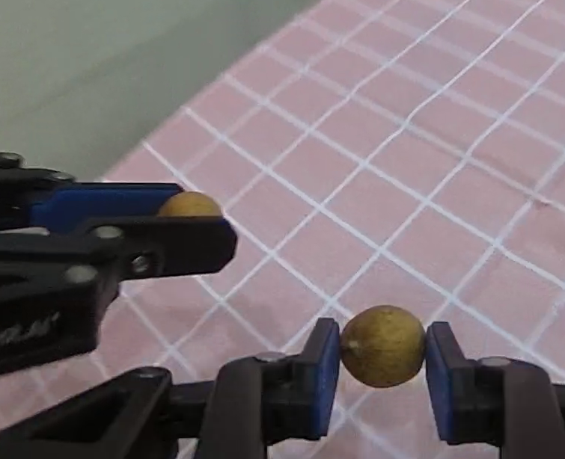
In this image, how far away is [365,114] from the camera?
33.9 centimetres

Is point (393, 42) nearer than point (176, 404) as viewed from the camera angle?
No

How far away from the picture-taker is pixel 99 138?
40.8 cm

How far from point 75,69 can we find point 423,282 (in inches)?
13.85

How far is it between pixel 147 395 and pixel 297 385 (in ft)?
0.095

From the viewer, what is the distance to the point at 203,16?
0.458 m

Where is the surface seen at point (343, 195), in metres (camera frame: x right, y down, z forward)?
(0.034, -0.019, 0.311)

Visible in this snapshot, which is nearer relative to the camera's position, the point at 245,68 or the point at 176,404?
the point at 176,404

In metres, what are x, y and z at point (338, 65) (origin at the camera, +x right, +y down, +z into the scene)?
(0.036, -0.112, 0.372)

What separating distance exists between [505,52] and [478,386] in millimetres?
303

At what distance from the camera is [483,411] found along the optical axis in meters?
0.094

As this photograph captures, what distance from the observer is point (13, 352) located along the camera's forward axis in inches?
3.72

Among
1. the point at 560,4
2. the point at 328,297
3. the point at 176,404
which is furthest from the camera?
the point at 560,4

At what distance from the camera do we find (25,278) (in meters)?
0.108

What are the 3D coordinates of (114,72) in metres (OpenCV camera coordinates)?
(-0.143, -0.127, 0.440)

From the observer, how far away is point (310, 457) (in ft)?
0.783

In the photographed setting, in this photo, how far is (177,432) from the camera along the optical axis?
9.5cm

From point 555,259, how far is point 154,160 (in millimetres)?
255

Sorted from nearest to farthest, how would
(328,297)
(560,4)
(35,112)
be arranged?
(328,297) → (560,4) → (35,112)

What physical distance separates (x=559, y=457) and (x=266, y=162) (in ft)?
0.948

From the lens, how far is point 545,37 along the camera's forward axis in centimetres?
33.9

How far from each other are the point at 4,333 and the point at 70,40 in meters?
0.454
